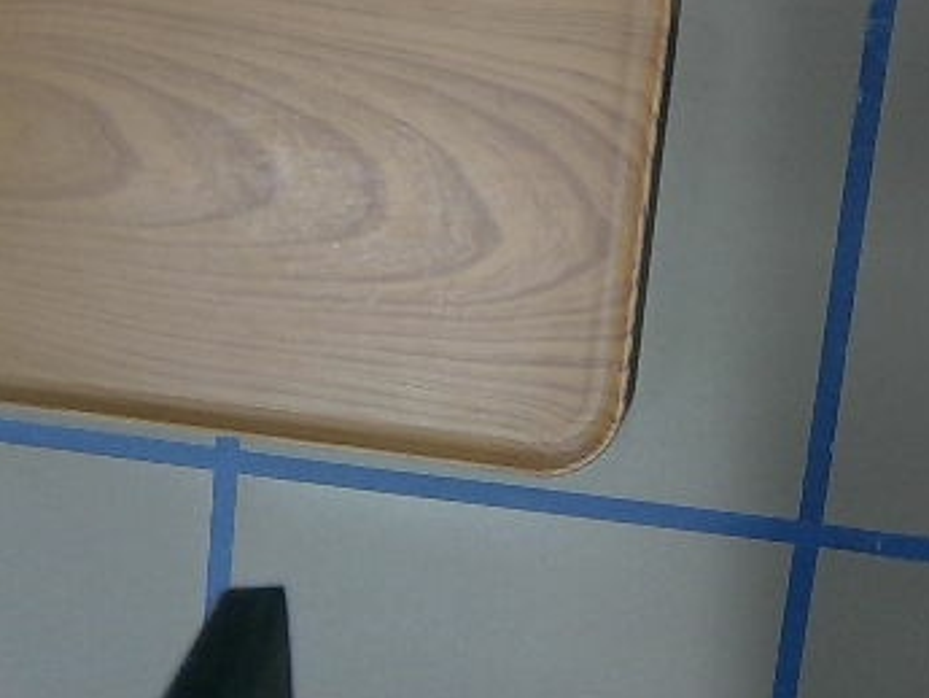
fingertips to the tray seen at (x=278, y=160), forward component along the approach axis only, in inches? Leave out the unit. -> 13.7
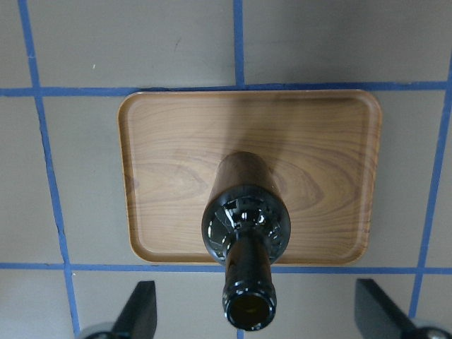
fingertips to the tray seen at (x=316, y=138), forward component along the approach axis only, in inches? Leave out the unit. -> 9.8
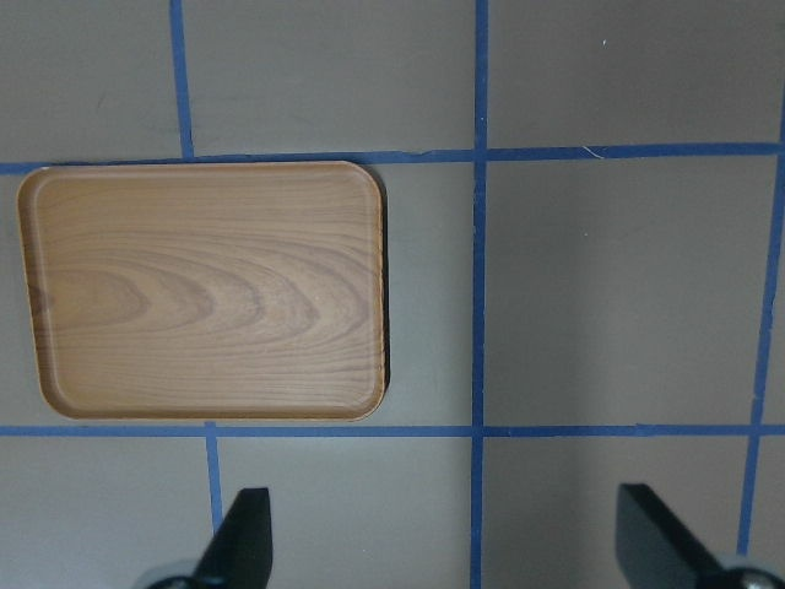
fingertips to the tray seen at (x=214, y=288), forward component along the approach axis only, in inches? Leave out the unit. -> 13.4
